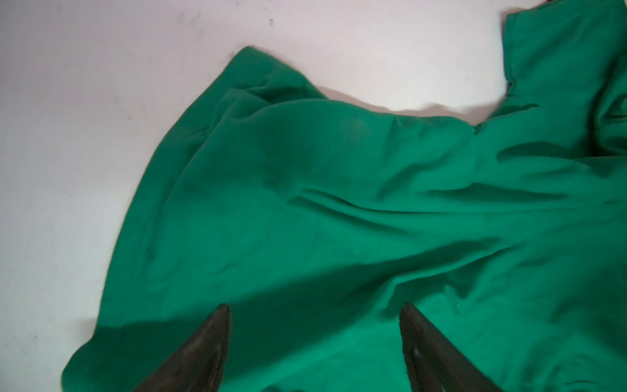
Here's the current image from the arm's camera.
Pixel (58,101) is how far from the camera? 6.2 in
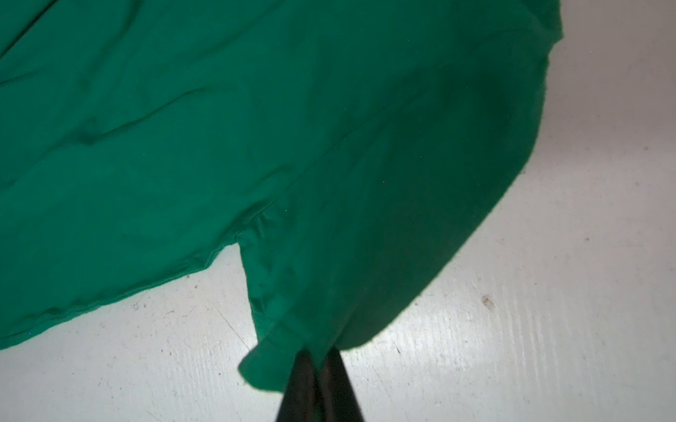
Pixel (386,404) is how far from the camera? 8.6 in
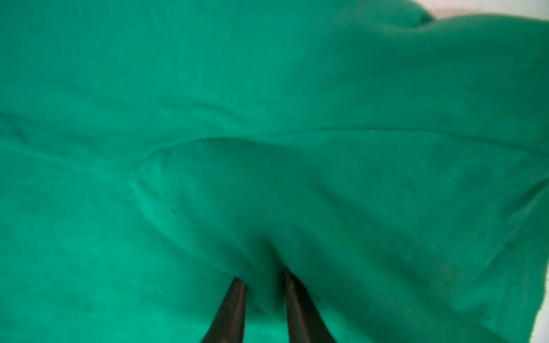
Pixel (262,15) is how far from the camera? 3.3 in
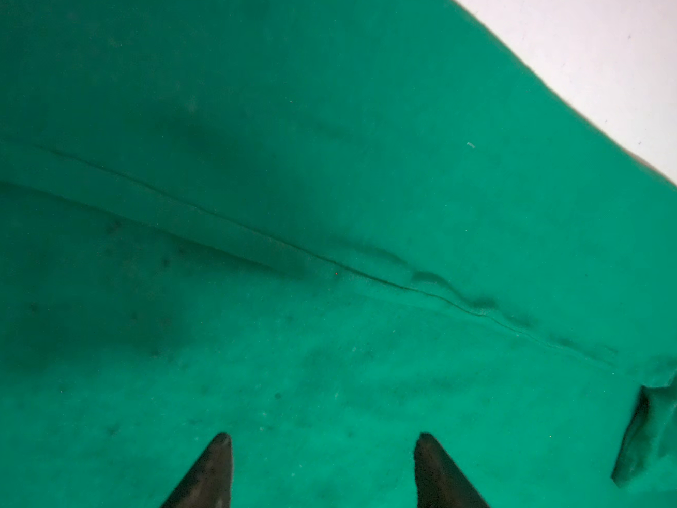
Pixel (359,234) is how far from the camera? 5.4 in
